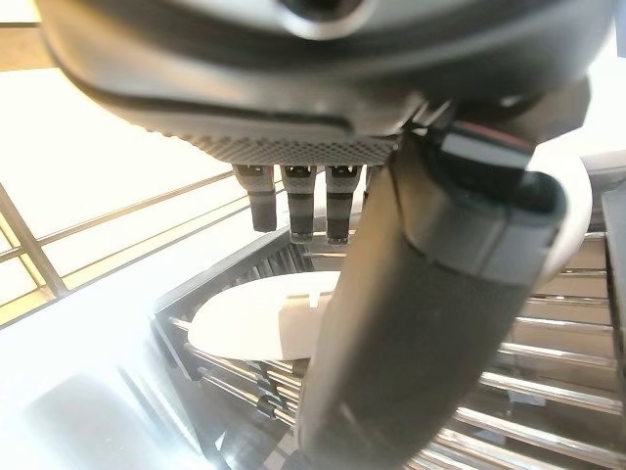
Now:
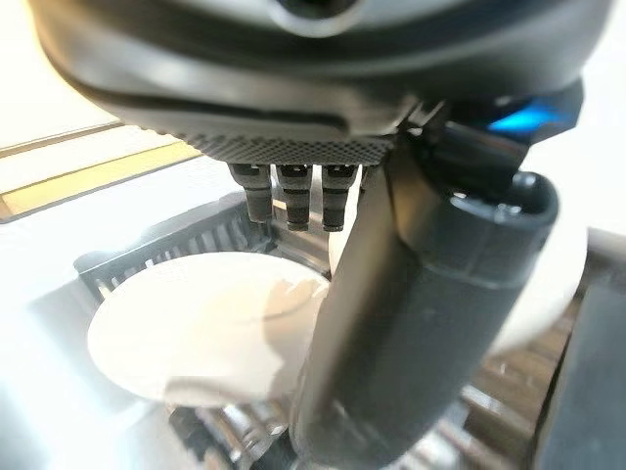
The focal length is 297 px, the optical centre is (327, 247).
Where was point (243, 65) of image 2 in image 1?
on the gripper
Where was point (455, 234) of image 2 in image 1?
on the gripper
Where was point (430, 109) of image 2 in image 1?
on the gripper
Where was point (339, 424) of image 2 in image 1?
on the gripper
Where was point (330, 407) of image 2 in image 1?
on the gripper
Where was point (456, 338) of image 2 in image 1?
on the gripper
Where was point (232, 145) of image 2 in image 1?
on the gripper
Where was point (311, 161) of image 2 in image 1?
on the gripper
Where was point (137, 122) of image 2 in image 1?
on the gripper
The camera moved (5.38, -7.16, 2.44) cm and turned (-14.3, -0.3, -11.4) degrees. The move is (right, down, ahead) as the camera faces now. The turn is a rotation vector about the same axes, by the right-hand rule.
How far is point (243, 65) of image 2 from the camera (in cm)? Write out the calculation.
In image 1: it moves with the camera, so can't triangulate
Depth by eye ~ 4.5 cm
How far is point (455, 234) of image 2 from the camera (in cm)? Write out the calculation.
In image 1: it moves with the camera, so can't triangulate
Depth by eye ~ 5.2 cm
